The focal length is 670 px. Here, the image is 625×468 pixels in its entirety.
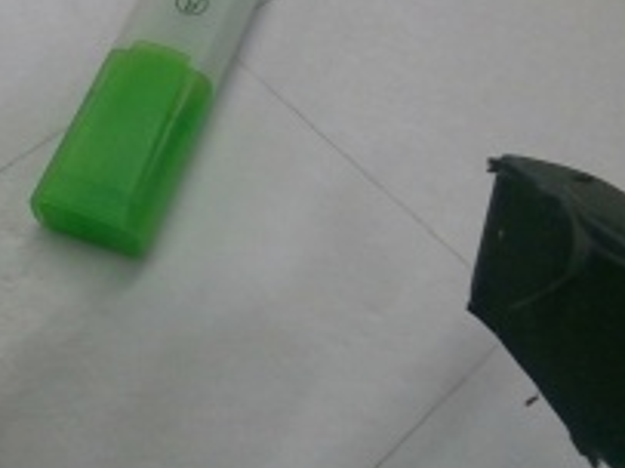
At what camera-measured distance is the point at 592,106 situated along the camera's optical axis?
0.552 feet

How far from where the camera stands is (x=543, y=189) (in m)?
0.09

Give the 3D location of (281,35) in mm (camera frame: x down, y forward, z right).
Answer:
(-47, 162, -8)

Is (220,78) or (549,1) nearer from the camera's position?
(220,78)

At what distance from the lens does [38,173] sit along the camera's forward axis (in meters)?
0.13

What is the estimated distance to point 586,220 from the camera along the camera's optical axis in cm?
8.5

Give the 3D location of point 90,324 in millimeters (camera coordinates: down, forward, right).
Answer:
(17, 120, -42)

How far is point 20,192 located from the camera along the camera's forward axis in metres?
0.13

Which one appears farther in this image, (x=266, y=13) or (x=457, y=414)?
(x=266, y=13)

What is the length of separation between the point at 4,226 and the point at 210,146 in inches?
1.84

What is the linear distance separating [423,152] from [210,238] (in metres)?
0.05

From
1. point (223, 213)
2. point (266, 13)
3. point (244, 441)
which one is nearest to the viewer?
point (244, 441)

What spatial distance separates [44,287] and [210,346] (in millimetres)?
34

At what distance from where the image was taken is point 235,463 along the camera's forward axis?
4.49 inches

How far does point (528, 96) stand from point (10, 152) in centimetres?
11.7

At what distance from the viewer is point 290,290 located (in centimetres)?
13.2

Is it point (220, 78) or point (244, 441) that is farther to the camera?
point (220, 78)

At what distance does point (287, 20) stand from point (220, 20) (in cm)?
2.5

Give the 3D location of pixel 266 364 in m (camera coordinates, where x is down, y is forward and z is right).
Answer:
(0.024, 0.124, -0.009)

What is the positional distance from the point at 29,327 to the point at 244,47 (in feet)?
0.27

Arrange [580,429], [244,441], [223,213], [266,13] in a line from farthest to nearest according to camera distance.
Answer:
1. [266,13]
2. [223,213]
3. [244,441]
4. [580,429]

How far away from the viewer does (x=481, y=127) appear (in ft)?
0.52

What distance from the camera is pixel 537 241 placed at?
3.69 inches
